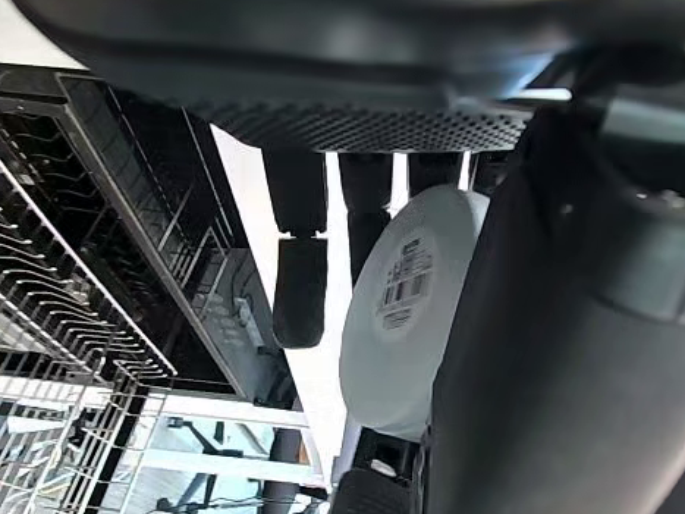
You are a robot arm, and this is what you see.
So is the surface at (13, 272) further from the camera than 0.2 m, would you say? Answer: yes
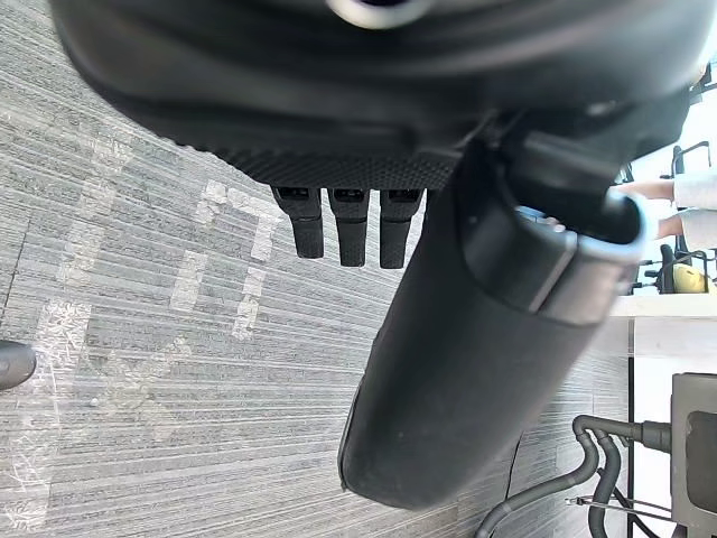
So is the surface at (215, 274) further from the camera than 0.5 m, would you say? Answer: yes
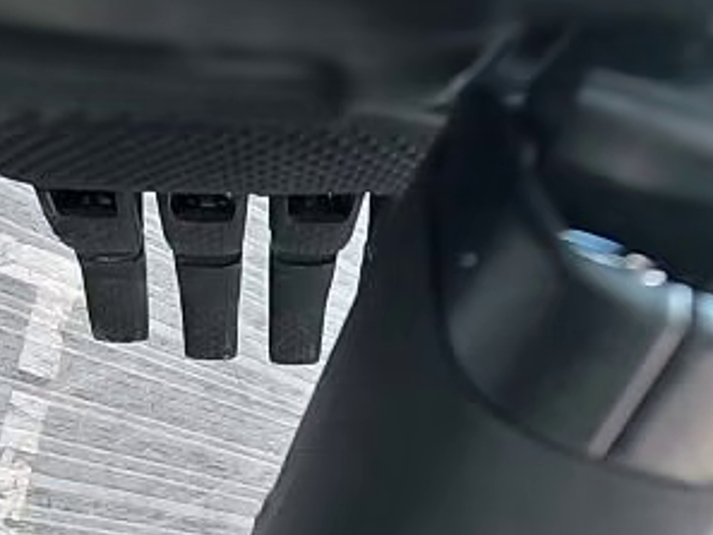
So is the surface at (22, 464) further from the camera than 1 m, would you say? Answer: no
